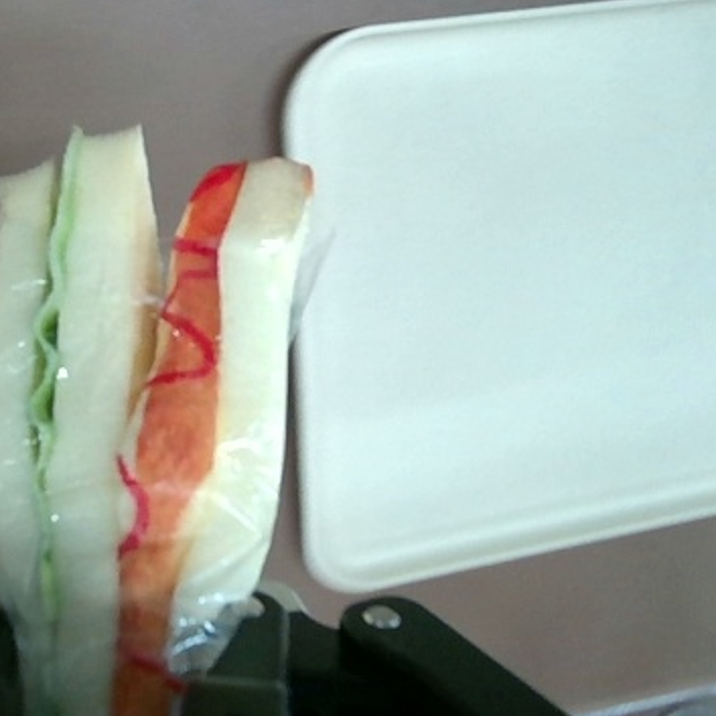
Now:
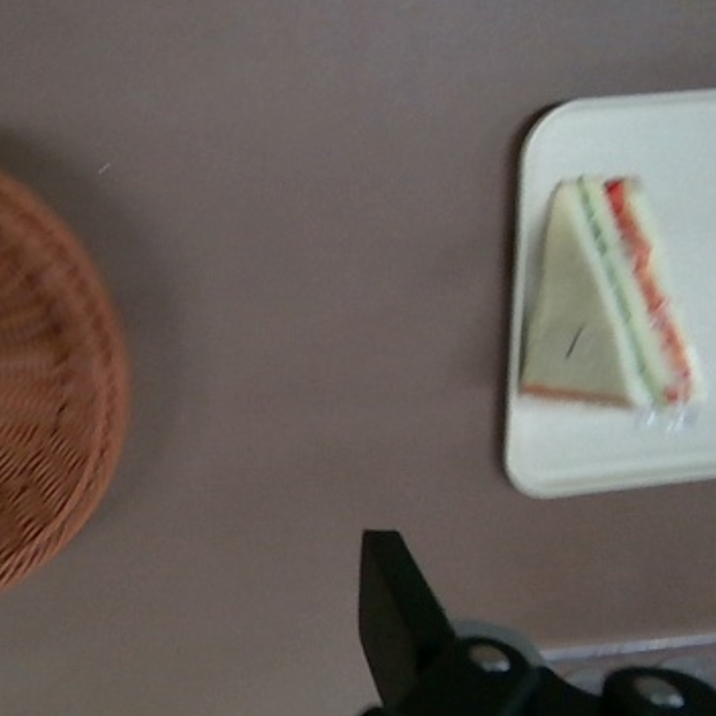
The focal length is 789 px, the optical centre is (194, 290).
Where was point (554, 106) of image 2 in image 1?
[337, 34]
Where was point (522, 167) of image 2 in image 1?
[288, 125]
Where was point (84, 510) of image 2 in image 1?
out of view
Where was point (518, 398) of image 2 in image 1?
[316, 464]
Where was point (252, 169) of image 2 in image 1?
out of view
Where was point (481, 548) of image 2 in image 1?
hidden
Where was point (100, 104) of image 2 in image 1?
out of view
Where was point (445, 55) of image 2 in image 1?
out of view
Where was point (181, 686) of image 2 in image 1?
out of view
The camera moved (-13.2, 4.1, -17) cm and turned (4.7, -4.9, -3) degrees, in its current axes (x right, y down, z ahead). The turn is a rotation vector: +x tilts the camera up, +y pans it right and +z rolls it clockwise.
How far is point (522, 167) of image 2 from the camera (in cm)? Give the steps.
In image 1: (288, 125)
Lens distortion: small
Without the rotation = (288, 125) rotated by (-4.7, 4.9, 3) degrees = (362, 197)
Disparity in x = 362 - 522 = -160 px
Pixels from centre = 362 - 194 = 168 px
Depth = (focal length * move right - pixels from centre * move ahead) / disparity = (789 * (-13.2) - 168 * (-17)) / (-160) = (-10414.8 - (-2856)) / (-160) = -7558.8 / (-160) = 47.2 cm
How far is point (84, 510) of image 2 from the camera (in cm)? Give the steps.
In image 1: out of view, so can't triangulate
Estimated depth ≈ 45.4 cm
